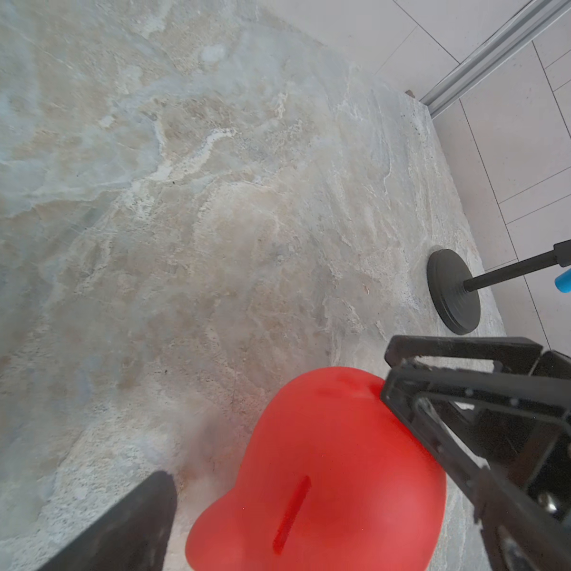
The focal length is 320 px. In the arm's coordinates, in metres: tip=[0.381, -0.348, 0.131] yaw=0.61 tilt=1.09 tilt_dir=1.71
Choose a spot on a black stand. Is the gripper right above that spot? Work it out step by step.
Black stand: pixel (453, 286)
Going straight down, the gripper lands at: (193, 471)
Gap right in the image ≈ 0.295 m
Gap up in the image ≈ 0.195 m
Image right, in the arm's axes = (cos(yaw), sin(yaw)) = (cos(0.61), sin(0.61)) = (0.820, 0.573)
Image up, in the arm's axes = (-sin(yaw), cos(yaw)) = (-0.573, 0.820)
Move = gap right · image right + gap up · image up = 0.295 · (0.820, 0.573) + 0.195 · (-0.573, 0.820) = (0.130, 0.329) m
Target = tip + move = (0.381, -0.348) + (0.130, 0.329) = (0.511, -0.019) m
Length of the move = √(0.130² + 0.329²) = 0.354 m
Lined up (within 0.02 m)? 0.354 ≥ 0.02, so no
